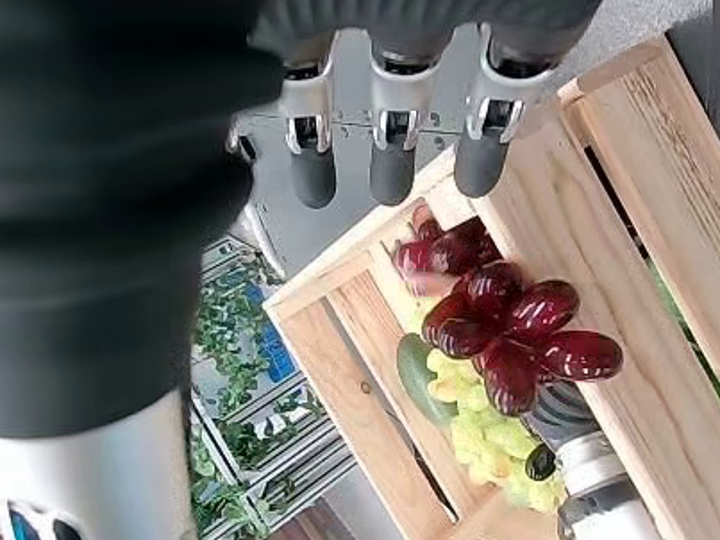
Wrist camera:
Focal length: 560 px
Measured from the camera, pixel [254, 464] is 128 cm away.
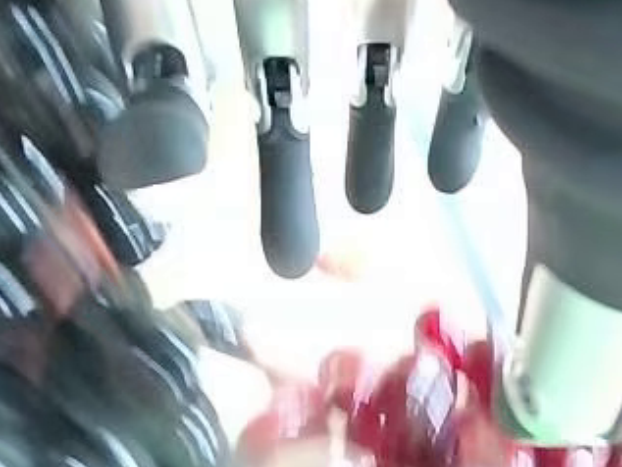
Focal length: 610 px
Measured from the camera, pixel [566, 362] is 8 cm away.
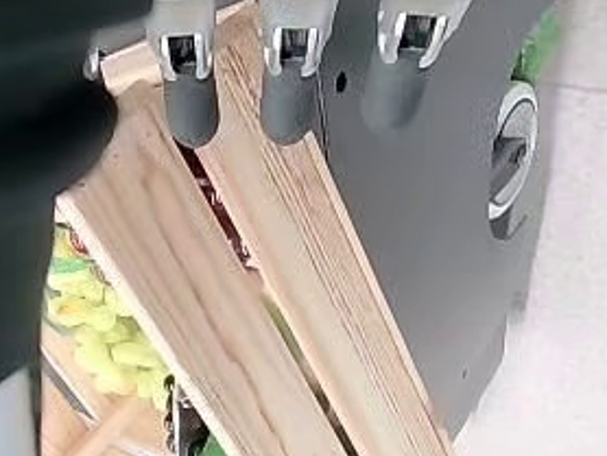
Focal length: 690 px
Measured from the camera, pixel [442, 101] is 51 cm away.
